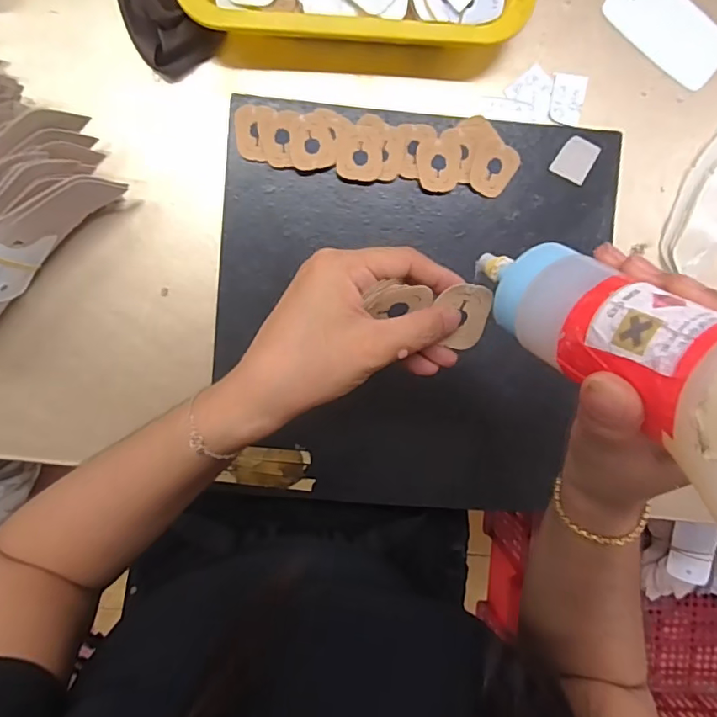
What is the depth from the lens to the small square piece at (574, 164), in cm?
38.6
